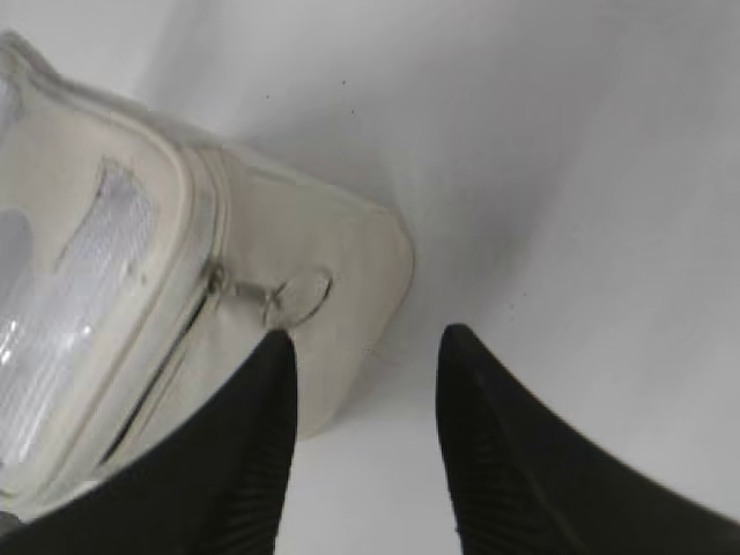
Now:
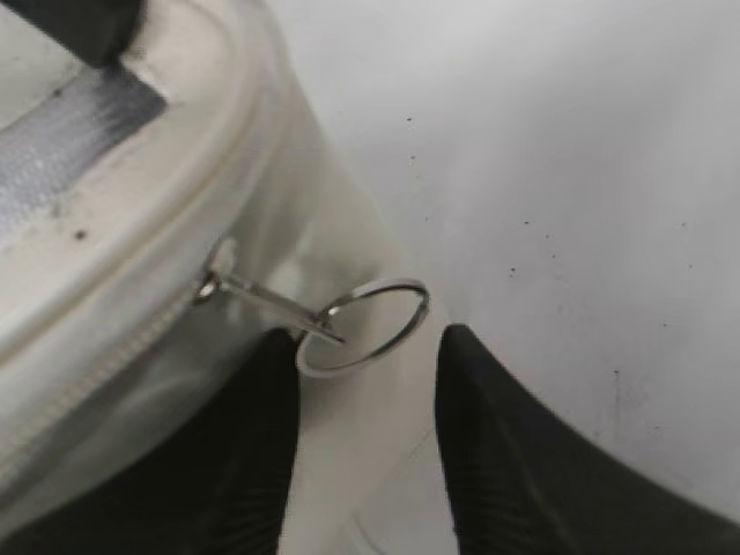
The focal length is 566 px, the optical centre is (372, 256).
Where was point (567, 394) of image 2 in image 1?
[480, 302]
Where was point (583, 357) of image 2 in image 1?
[485, 279]
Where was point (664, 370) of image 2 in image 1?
[527, 277]
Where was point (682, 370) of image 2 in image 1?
[537, 275]
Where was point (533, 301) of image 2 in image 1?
[454, 251]
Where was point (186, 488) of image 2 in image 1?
on the gripper
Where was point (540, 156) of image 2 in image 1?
[443, 157]
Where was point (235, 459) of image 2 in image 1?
on the gripper
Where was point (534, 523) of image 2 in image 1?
on the gripper
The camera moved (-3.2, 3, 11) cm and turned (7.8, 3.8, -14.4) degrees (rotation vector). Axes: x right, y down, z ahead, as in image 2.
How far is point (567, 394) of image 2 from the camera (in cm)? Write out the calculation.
Match in image 1: (480, 302)
Lens distortion: small
Without the rotation = (480, 302) rotated by (-7.8, -3.8, 14.4) degrees = (419, 401)
Shift in x = 419 − 567 = -148 px
Pixels from centre = 419 − 372 = 47 px
Depth = (focal length × move right − pixels from centre × move ahead) / shift = (566 × (-3.2) − 47 × 11) / (-148) = (-1811.2 − 517) / (-148) = -2328.2 / (-148) = 15.7 cm
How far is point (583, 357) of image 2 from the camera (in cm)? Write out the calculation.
Match in image 1: (485, 279)
Lens distortion: small
Without the rotation = (485, 279) rotated by (-7.8, -3.8, 14.4) degrees = (429, 379)
Shift in x = 429 − 583 = -154 px
Pixels from centre = 429 − 372 = 57 px
Depth = (focal length × move right − pixels from centre × move ahead) / shift = (566 × (-3.2) − 57 × 11) / (-154) = (-1811.2 − 627) / (-154) = -2438.2 / (-154) = 15.8 cm
